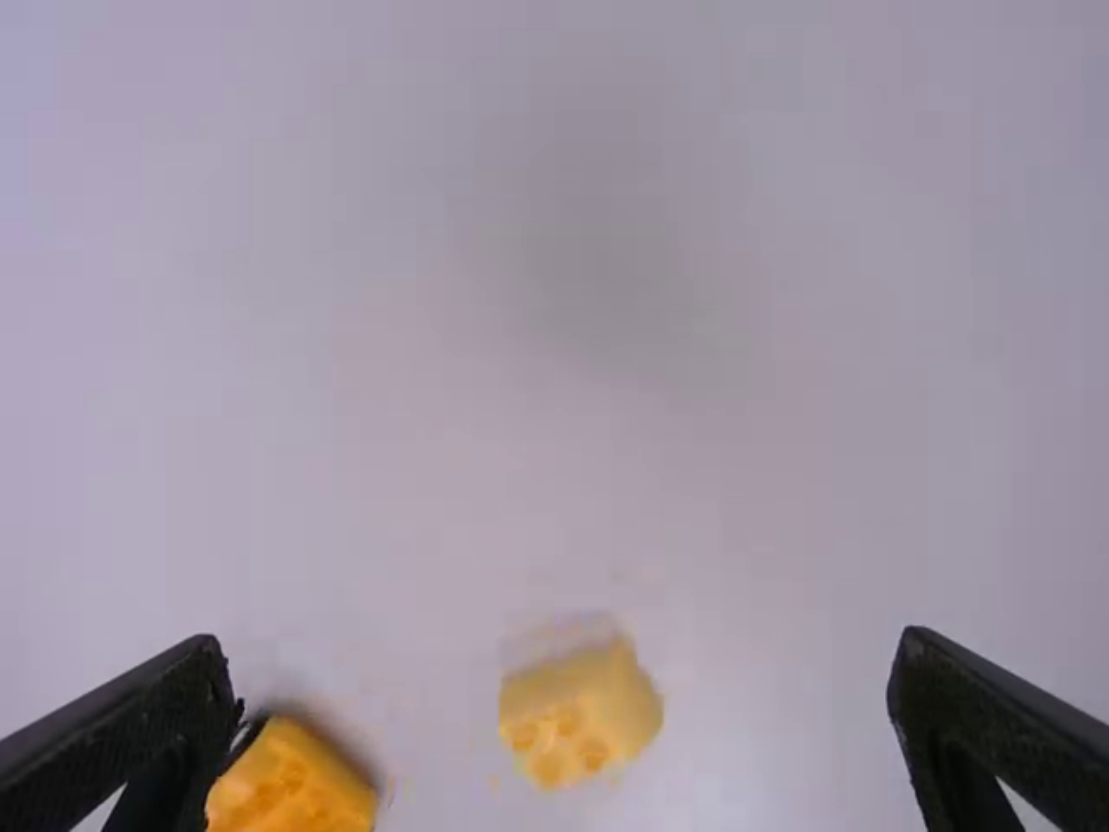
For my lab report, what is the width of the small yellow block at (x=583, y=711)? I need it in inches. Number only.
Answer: 2.0
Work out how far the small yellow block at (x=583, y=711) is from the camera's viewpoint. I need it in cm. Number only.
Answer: 21.1
